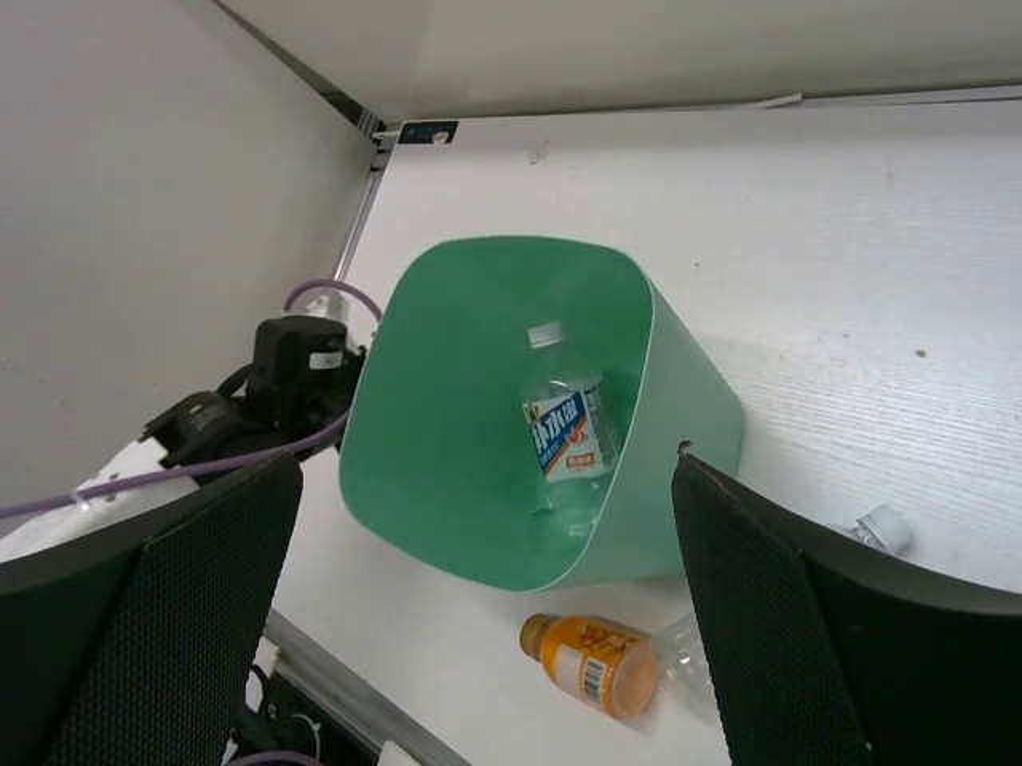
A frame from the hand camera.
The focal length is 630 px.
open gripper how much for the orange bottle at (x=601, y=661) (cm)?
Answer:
6.4 cm
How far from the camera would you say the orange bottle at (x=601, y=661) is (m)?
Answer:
0.487 m
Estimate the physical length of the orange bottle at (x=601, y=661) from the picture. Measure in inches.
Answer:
4.8 in
